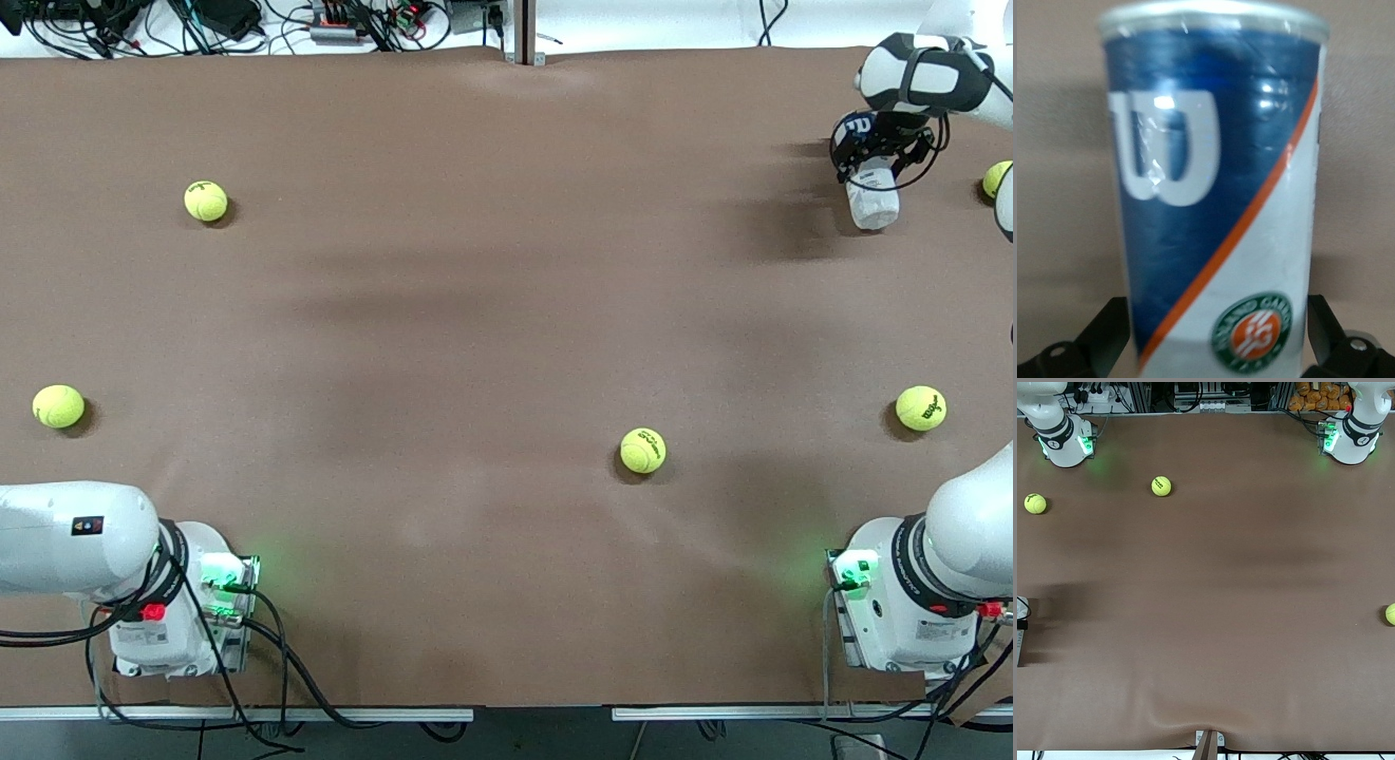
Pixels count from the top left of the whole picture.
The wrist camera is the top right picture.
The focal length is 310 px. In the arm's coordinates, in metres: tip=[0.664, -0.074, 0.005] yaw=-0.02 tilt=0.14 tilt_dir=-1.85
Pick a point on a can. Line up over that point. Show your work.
Can: pixel (1221, 197)
Where the gripper would land: (1220, 291)
Gap right in the picture ≈ 0.009 m
Gap up in the picture ≈ 0.074 m
Picture right, in the arm's axes = (cos(yaw), sin(yaw)) = (cos(-0.02), sin(-0.02)) = (1.000, -0.020)
Picture up, in the arm's axes = (-sin(yaw), cos(yaw)) = (0.020, 1.000)
Move = gap right × picture right + gap up × picture up = 0.009 × (1.000, -0.020) + 0.074 × (0.020, 1.000) = (0.010, 0.074) m
New position = tip + move = (0.664, -0.074) + (0.010, 0.074) = (0.674, 0.000) m
Distance to move = √(0.010² + 0.074²) = 0.075 m
Already lined up (within 0.02 m)? 0.075 ≥ 0.02, so no
